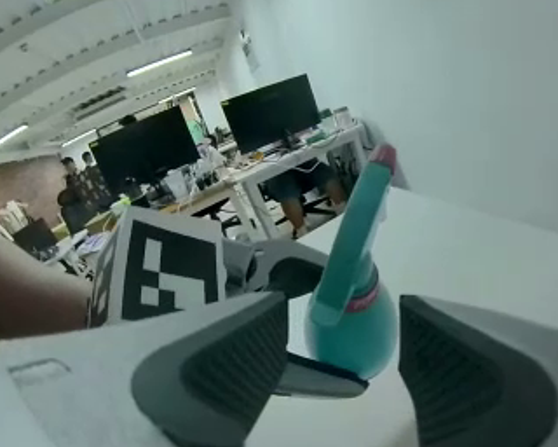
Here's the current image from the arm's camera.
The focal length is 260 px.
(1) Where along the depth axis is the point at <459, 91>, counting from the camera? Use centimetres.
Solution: Maybe 89.5 centimetres.
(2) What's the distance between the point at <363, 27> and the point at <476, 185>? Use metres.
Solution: approx 1.131 metres
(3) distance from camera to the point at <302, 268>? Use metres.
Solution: Estimated at 0.237 metres.
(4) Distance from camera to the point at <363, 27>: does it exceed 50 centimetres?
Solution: Yes
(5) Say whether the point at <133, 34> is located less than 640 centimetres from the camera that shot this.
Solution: Yes
